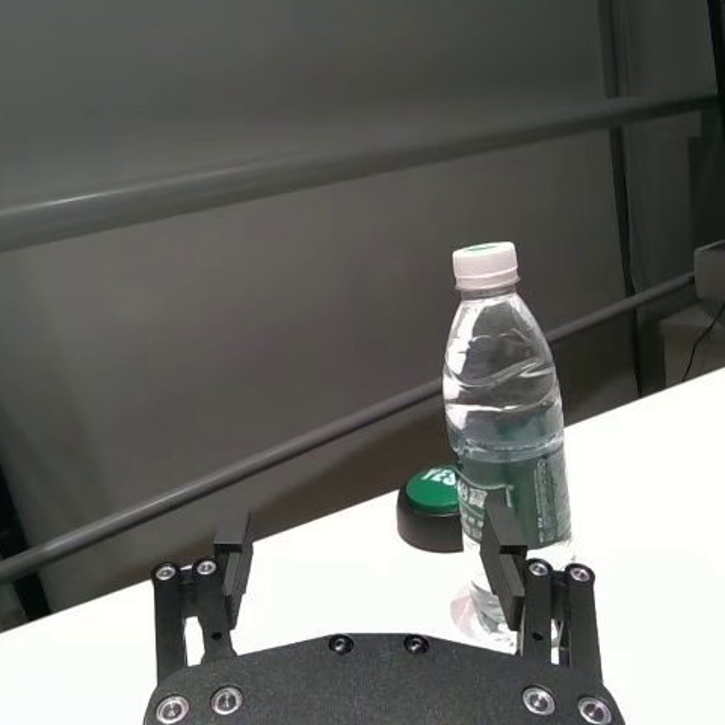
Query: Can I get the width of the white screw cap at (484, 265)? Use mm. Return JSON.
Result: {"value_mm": 32}
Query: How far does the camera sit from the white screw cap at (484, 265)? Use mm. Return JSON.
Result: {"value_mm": 291}
